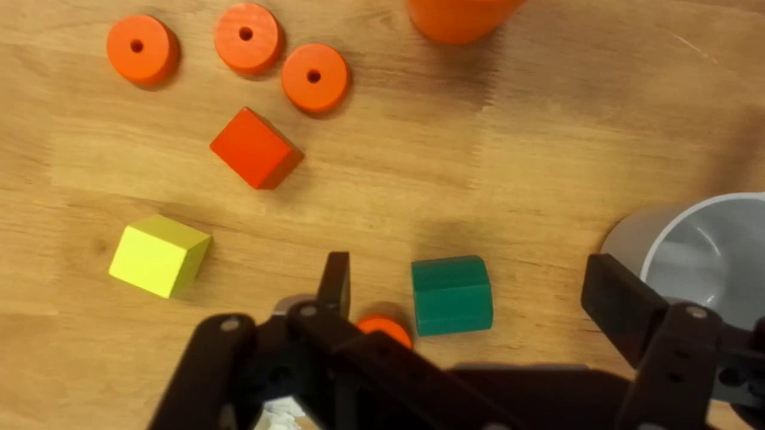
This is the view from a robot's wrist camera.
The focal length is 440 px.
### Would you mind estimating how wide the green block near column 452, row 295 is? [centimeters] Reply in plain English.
A grasp on the green block near column 452, row 295 requires a jaw opening of about 3.8cm.

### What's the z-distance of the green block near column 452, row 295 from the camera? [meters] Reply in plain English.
The range from the camera to the green block near column 452, row 295 is 0.216m.

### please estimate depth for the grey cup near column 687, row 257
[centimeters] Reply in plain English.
Along the camera's viewing axis, the grey cup near column 687, row 257 is 24.7cm out.

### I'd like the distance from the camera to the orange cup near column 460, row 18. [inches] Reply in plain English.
Seen from the camera, the orange cup near column 460, row 18 lies at a depth of 7.5in.

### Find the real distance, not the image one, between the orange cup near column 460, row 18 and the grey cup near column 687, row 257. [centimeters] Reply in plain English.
The grey cup near column 687, row 257 lies at a distance from the orange cup near column 460, row 18 of about 18.5cm.

